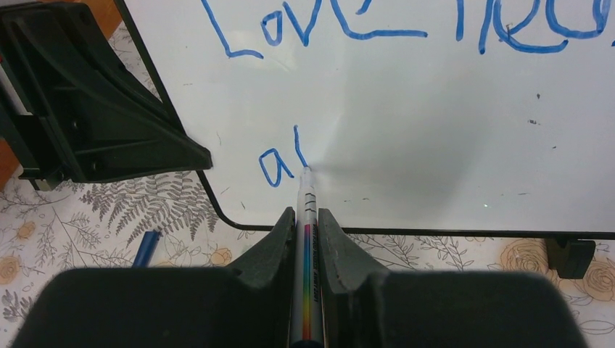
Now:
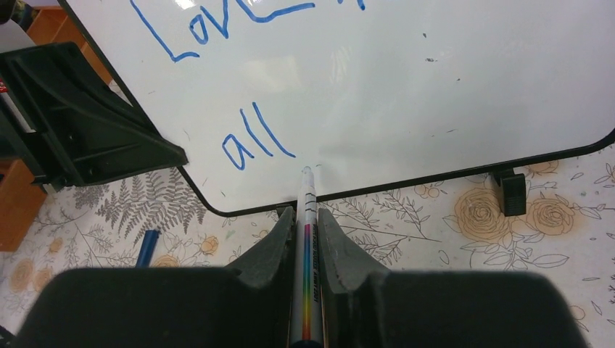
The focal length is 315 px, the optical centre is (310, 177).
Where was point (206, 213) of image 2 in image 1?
[218, 220]
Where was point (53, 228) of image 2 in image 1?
[23, 208]
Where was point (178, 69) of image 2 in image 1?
[230, 67]
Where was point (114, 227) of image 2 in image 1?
[104, 219]
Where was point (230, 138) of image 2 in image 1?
[272, 153]
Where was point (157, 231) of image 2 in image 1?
[158, 232]
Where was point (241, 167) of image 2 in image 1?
[275, 184]
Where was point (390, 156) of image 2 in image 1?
[455, 202]
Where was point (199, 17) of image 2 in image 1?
[277, 13]
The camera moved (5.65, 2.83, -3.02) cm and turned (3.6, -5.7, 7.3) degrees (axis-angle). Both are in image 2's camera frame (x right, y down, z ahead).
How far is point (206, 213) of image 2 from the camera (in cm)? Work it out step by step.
Same point in image 1: (218, 220)
Lens distortion: small
Without the rotation = (218, 220) rotated by (-3.6, 5.7, -7.3) degrees = (258, 248)
Parallax in x = 258 - 206 = 52 px
Pixels from centre = 258 - 310 = -52 px
Depth = (focal length * move right - pixels from centre * move ahead) / parallax = (315 * 5.65 - (-52) * (-3.02)) / 52 = (1779.75 - 157.04) / 52 = 1622.71 / 52 = 31.2 cm
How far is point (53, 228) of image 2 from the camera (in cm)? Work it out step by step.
Same point in image 1: (23, 208)
Lens distortion: small
Without the rotation = (23, 208) rotated by (-3.6, 5.7, -7.3) degrees = (80, 257)
Parallax in y = 257 - 228 = 29 px
Pixels from centre = 257 - 177 = 80 px
Depth = (focal length * move down - pixels from centre * move ahead) / parallax = (315 * 2.83 - 80 * (-3.02)) / 29 = (891.45 - (-241.6)) / 29 = 1133.05 / 29 = 39.1 cm
